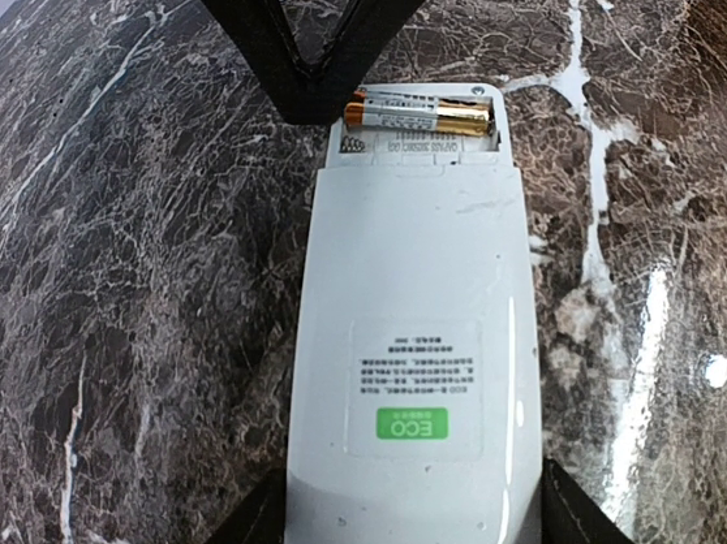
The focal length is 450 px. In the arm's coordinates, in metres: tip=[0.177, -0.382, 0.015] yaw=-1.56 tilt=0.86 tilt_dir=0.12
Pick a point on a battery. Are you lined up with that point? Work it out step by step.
Battery: pixel (381, 109)
Spot straight below the gripper: (414, 488)
Offset right in the picture ≈ -0.007 m
Offset up in the picture ≈ 0.102 m
Picture right, in the arm's axes = (cos(yaw), sin(yaw)) = (cos(-1.56), sin(-1.56)) = (0.011, -1.000)
Picture up, in the arm's axes = (-sin(yaw), cos(yaw)) = (1.000, 0.011)
Move = offset right × picture right + offset up × picture up = -0.007 × (0.011, -1.000) + 0.102 × (1.000, 0.011) = (0.102, 0.008) m
New position = tip + move = (0.177, -0.382) + (0.102, 0.008) = (0.279, -0.374) m
Length of the move = √(0.102² + 0.008²) = 0.102 m
Lined up (within 0.02 m)? 0.102 ≥ 0.02, so no
